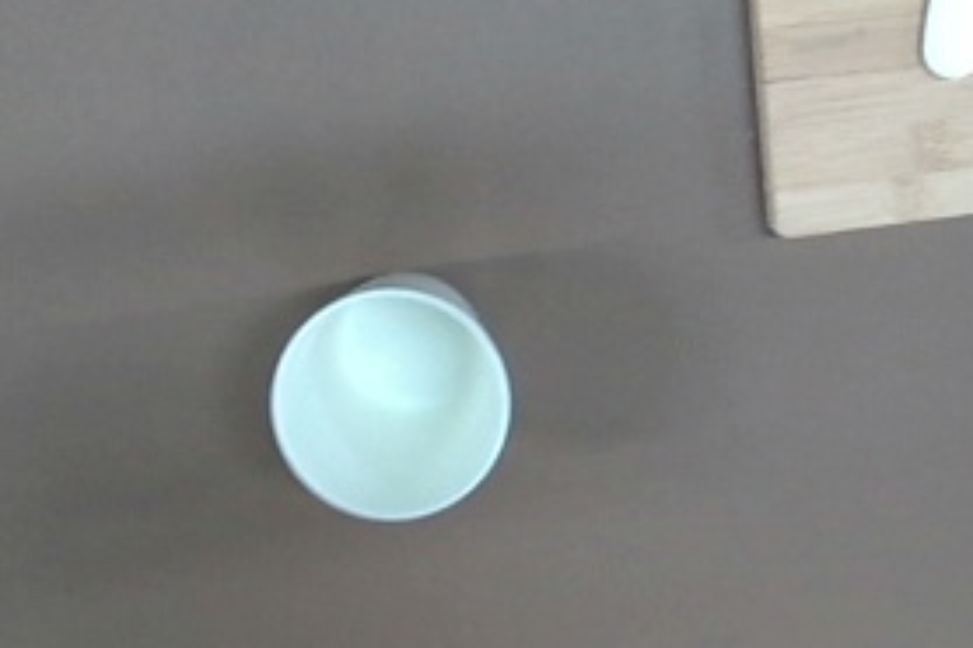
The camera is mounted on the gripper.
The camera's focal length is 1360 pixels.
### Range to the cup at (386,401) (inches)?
~20 in

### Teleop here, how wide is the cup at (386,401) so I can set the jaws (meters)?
~0.08 m

